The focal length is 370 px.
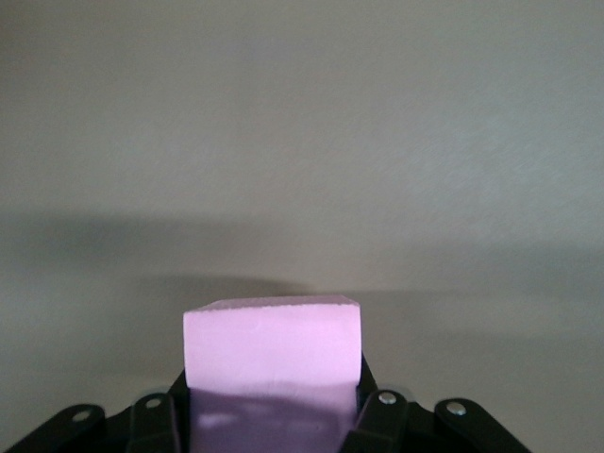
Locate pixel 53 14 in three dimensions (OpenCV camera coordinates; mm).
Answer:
(-150, -127, 216)

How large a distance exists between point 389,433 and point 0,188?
0.262m

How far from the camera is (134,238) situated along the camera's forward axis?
0.226m

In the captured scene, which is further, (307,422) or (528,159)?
(528,159)

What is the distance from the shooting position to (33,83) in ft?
0.722

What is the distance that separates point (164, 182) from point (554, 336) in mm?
257

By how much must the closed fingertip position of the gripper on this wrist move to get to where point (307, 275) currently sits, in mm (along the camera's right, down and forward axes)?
(13, -31, 60)

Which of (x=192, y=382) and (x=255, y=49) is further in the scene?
(x=255, y=49)

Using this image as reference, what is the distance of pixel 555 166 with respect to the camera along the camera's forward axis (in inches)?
8.44

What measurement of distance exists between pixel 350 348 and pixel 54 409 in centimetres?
22.5

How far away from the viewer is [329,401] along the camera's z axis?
120mm

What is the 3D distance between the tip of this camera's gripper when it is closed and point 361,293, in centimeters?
7.8

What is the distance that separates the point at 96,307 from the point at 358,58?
0.728 ft

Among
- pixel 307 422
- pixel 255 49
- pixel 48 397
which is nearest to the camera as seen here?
pixel 307 422

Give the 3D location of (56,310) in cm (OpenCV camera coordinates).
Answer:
(-15.8, 5.2, 23.1)

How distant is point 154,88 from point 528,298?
0.261 m

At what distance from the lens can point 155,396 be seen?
0.114m

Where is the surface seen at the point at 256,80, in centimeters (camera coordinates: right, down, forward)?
(-2.9, -8.7, 21.6)

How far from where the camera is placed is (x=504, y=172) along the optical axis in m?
0.216

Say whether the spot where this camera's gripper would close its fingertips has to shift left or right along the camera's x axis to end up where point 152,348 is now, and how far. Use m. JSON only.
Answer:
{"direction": "left", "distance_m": 0.086}

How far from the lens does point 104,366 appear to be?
0.233 m

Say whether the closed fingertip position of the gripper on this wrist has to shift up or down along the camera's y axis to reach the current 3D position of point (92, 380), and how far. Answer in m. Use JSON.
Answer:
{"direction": "down", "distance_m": 0.039}

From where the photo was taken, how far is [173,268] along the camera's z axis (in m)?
0.226

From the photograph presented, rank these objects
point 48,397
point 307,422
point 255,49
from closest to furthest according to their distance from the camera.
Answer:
point 307,422
point 255,49
point 48,397

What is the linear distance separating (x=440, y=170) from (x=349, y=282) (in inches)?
3.40

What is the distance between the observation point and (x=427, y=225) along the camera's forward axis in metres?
0.220

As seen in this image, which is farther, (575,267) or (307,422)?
(575,267)
